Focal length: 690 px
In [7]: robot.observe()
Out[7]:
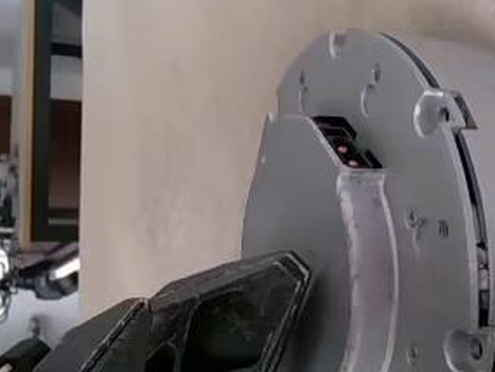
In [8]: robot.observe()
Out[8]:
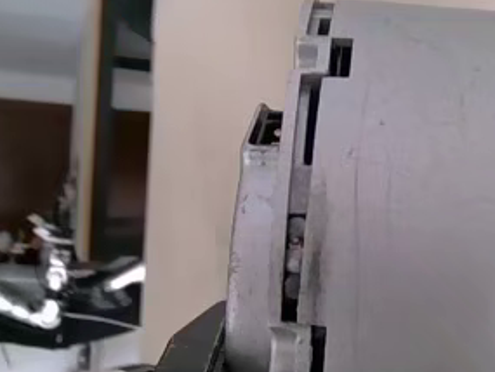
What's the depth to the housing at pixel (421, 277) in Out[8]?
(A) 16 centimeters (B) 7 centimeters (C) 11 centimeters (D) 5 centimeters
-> B
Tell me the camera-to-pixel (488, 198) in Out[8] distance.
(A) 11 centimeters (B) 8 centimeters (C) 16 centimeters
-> B
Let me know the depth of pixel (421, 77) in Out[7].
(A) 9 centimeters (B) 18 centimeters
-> A
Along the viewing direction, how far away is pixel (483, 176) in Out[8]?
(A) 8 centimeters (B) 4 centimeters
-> A
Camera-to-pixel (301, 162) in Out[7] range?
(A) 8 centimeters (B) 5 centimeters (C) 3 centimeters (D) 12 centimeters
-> D
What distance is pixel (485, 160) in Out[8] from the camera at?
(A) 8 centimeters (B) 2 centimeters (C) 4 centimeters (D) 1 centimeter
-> A
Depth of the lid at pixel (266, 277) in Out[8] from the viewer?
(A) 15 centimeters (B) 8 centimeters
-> B
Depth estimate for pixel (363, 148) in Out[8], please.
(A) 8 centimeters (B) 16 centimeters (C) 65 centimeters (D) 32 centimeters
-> A
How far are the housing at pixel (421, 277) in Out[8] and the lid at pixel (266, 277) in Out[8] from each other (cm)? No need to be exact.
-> 2 centimeters
